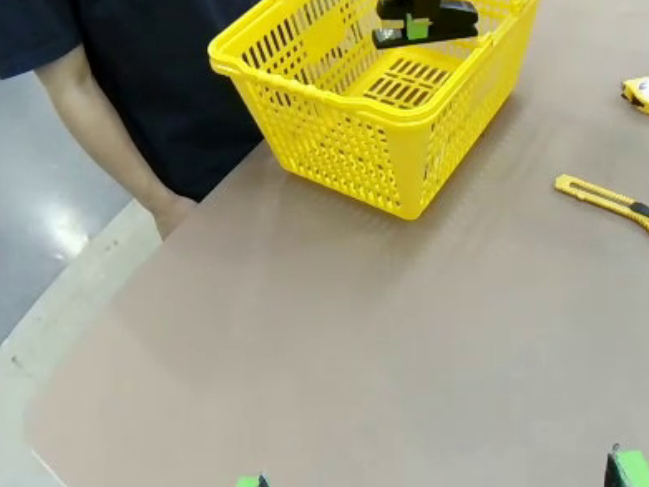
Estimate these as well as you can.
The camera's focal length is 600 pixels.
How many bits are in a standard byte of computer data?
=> A standard byte has eight bits.
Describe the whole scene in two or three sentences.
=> A yellow plastic basket with slotted sides sits on a plain brownish table, with a black object bearing a green patch at its open top. A yellow cutter-like tool and part of another yellow item lie to the right, while a person in dark clothing is beside the table at the upper left. Green-tipped gripper fingers just show at the bottom edge.
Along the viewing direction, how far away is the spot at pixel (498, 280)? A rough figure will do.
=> about 59 centimeters
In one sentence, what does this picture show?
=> It shows a tabletop with a yellow plastic basket and a yellow cutter-like tool, with a person in dark clothes next to the table.
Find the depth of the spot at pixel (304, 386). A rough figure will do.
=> about 56 centimeters
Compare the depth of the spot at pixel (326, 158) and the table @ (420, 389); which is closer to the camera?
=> the table @ (420, 389)
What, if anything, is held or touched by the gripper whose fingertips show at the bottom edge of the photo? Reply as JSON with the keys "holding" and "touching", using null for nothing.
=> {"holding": null, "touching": null}
